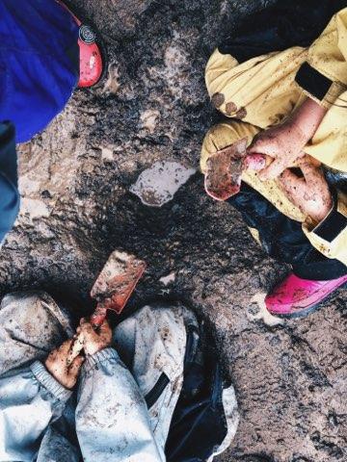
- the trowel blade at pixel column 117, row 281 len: 4.2 inches.
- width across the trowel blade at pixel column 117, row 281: 2.4 inches.
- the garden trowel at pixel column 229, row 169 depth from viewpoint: 43.0 inches.
